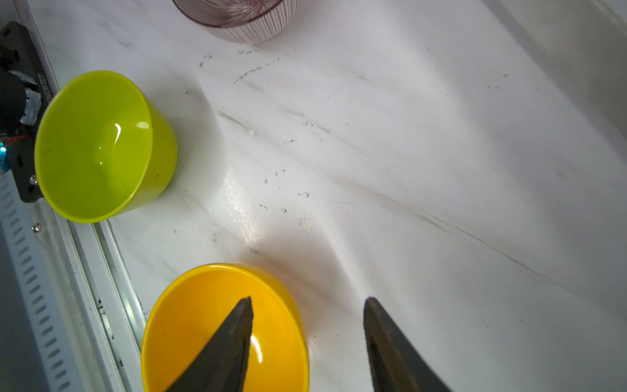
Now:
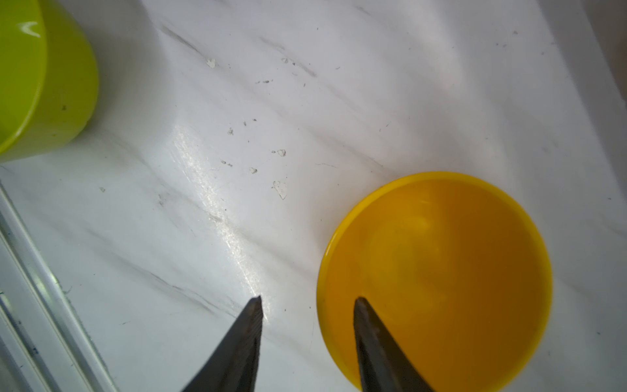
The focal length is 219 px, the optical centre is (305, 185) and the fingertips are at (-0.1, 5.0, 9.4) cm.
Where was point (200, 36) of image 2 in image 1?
[243, 114]
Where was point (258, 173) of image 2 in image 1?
[288, 212]
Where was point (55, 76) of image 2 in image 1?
[154, 156]
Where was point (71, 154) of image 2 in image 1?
[156, 205]
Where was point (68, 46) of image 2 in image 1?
[162, 135]
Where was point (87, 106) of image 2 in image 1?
[169, 172]
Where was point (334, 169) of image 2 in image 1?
[351, 205]
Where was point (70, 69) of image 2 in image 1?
[162, 149]
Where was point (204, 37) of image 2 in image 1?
[246, 114]
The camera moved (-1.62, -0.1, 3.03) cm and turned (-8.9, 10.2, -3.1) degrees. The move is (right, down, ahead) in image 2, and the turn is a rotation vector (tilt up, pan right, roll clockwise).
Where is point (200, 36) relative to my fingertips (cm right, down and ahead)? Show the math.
Same point in image 1: (243, 114)
Lens distortion: small, but non-square pixels can throw off triangulation
Depth by eye ≈ 15.1 cm
Right of the camera ≈ -7.2 cm
Down from the camera ≈ -9.7 cm
From the fingertips = (right, down, depth) - fingertips = (-7.2, -9.7, 15.1) - (-0.1, 5.0, 9.4) = (-7.1, -14.7, 5.7) cm
Would closing now pinch that exact spot? no
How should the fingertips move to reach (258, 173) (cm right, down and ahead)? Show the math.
Same point in image 1: (288, 212)
Lens distortion: small
Corrected for the turn = (288, 212) rotated by (8.9, -10.2, 3.1) degrees = (247, 176)
Parallax in x = 247 - 258 = -11 px
Pixels from centre = 247 - 305 = -58 px
Depth = (focal length · move right - pixels from centre · move ahead) / parallax = (219 · (-1.62) - (-58) · 3.03) / (-11) = (-354.78 - (-175.74)) / (-11) = -179.04 / (-11) = 16.3 cm
Right of the camera = (x - centre x) · depth / focal length = (258 - 305) · 16.3 / 219 = -3.5 cm
Down from the camera = (y - centre y) · depth / focal length = (173 - 185) · 16.3 / 219 = -0.9 cm
From the fingertips = (right, down, depth) - fingertips = (-3.5, -0.9, 16.3) - (-0.1, 5.0, 9.4) = (-3.4, -5.9, 6.9) cm
Would closing now pinch that exact spot? no
